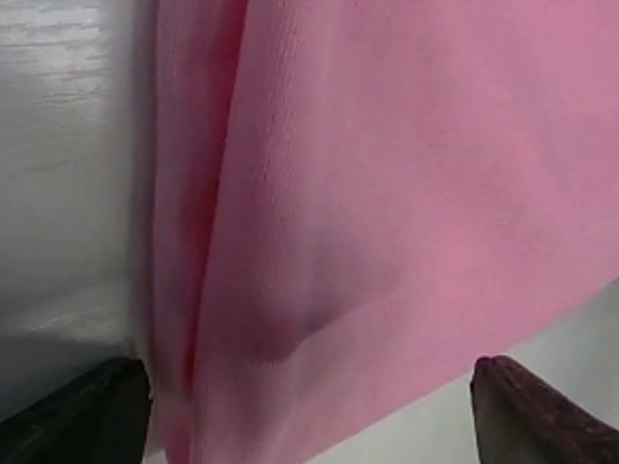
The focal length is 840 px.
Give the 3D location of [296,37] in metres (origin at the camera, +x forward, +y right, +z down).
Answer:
(0.120, -0.002, -0.028)

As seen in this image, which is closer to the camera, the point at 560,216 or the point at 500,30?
the point at 500,30

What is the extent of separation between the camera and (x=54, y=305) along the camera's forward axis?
133 millimetres

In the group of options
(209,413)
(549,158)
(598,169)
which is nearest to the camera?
(209,413)

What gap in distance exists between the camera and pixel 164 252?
0.456ft

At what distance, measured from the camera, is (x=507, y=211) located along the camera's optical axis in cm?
18.7

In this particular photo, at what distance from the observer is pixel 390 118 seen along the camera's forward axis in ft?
0.479

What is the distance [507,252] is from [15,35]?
0.124 meters

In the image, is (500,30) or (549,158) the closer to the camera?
(500,30)

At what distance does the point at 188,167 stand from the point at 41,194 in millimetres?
23

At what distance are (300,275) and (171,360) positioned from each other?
0.029 metres

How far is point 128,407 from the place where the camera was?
5.54 inches

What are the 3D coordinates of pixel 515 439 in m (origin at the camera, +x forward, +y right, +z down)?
(0.113, 0.029, 0.029)

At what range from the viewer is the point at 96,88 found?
0.396 feet

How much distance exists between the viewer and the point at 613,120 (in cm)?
21.5

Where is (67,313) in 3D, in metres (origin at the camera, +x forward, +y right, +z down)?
(0.135, -0.039, 0.013)

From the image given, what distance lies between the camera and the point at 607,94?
206mm

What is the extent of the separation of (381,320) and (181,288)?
0.045 meters

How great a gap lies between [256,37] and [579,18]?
3.65 inches

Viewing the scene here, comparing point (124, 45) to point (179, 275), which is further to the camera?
point (179, 275)

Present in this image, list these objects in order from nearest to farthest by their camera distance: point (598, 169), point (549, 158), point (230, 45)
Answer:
point (230, 45) → point (549, 158) → point (598, 169)

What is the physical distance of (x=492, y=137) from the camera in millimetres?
170
